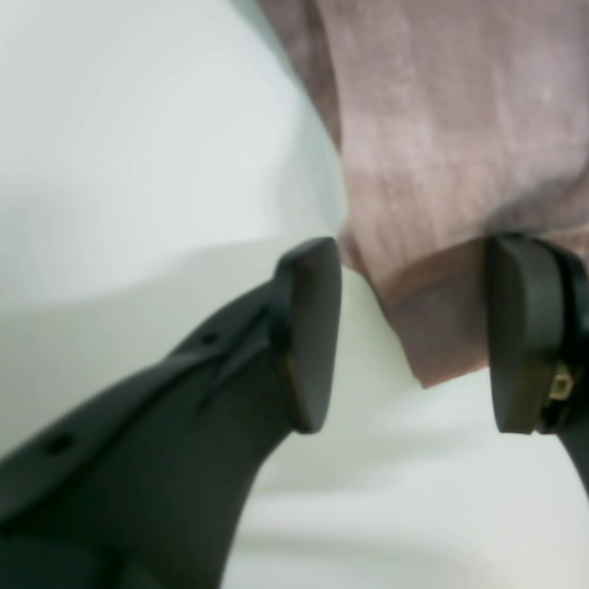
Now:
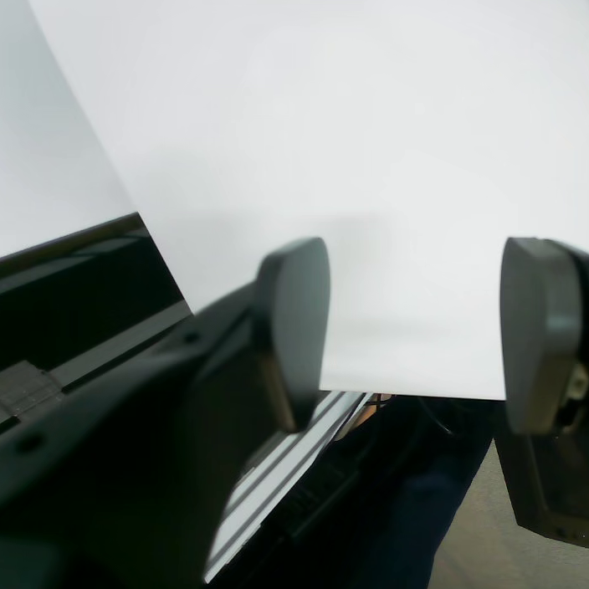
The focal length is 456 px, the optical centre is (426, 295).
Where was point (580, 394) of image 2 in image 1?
on the gripper
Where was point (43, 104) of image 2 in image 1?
out of view
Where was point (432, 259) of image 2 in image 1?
hidden
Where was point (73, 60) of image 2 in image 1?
out of view
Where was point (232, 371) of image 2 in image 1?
on the gripper
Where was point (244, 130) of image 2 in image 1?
out of view
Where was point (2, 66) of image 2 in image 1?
out of view
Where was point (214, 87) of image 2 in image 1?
out of view
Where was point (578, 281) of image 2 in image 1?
on the gripper
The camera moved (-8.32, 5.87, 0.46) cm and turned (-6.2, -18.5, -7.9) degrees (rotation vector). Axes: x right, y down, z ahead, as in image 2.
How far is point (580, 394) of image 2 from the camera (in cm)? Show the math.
In image 1: it moves with the camera, so can't triangulate
Depth ≈ 8.6 cm
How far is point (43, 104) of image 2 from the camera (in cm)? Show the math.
In image 1: out of view, so can't triangulate
Depth ≈ 40.1 cm
